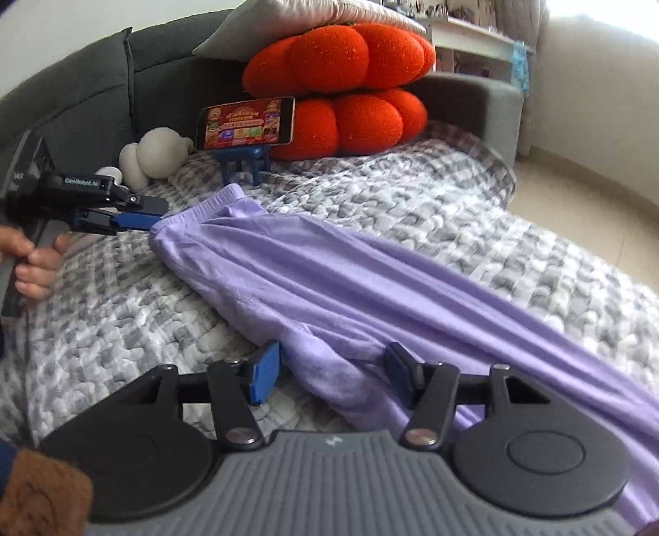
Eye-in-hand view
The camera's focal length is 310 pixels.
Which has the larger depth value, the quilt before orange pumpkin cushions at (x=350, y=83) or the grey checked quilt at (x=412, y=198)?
quilt before orange pumpkin cushions
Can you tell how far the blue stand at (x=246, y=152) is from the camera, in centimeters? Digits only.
40.1
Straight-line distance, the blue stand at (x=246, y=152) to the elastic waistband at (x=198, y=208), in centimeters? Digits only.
14.6
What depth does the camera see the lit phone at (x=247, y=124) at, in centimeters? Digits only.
40.5
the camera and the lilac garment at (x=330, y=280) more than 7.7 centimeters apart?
Yep
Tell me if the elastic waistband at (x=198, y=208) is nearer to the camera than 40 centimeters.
Yep
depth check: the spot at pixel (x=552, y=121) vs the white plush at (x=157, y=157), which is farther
spot at pixel (x=552, y=121)
